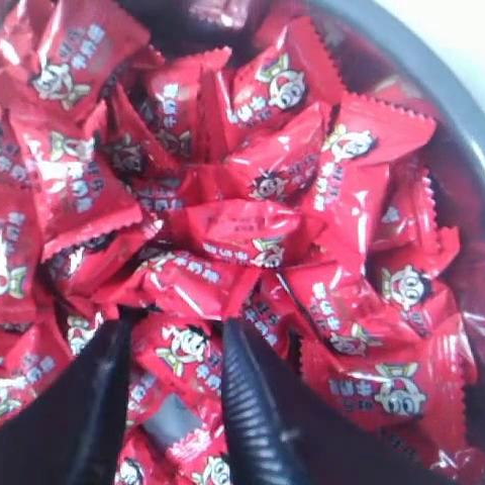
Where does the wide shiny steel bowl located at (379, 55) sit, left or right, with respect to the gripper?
right
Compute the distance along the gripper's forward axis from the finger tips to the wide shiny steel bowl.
about 1.3 in
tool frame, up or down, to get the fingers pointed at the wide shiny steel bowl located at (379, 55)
up
